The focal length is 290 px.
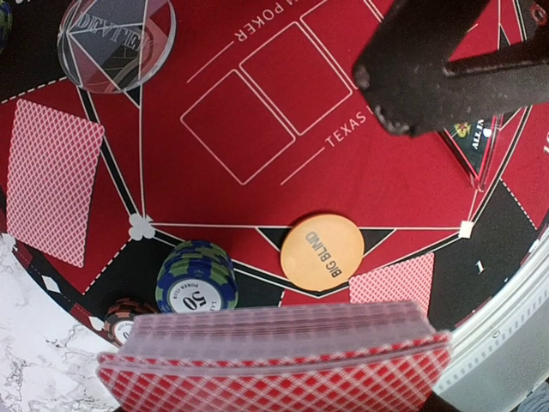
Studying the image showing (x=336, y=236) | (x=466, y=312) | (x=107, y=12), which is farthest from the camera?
(x=466, y=312)

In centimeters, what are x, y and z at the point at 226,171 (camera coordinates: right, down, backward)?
(-2.6, -2.0, -13.9)

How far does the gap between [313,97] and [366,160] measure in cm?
4.3

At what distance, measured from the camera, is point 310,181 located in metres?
0.147

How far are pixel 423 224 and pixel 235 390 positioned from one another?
6.30 inches

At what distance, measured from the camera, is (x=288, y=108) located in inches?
5.20

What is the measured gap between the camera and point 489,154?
0.146m

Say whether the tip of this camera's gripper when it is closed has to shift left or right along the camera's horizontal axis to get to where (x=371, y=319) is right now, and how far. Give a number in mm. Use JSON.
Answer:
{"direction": "right", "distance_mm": 17}

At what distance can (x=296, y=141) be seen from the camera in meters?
0.138

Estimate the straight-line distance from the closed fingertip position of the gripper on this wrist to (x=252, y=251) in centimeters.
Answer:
7.3

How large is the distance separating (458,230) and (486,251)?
0.045m

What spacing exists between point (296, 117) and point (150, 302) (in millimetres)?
137

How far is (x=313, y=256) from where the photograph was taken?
0.522 feet

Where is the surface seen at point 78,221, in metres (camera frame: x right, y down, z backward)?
(-0.114, 0.006, -0.137)

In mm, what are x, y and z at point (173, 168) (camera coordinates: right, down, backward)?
(-52, -21, -135)

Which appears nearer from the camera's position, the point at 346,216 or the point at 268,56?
the point at 268,56

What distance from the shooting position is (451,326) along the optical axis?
211 millimetres

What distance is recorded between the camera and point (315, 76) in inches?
5.03

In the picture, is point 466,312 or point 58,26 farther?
point 466,312

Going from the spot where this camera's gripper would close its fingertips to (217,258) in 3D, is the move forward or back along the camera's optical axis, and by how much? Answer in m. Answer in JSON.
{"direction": "forward", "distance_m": 0.047}

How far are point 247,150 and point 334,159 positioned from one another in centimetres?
4.4

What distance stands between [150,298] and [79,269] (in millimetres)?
50

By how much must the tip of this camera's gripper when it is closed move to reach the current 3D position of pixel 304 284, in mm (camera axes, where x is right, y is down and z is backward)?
(14, -11, -73)

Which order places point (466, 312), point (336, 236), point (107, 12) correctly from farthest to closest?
1. point (466, 312)
2. point (336, 236)
3. point (107, 12)

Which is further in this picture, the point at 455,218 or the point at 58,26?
the point at 455,218

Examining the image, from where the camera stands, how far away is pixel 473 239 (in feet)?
0.583

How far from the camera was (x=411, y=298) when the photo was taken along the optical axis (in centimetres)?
18.8
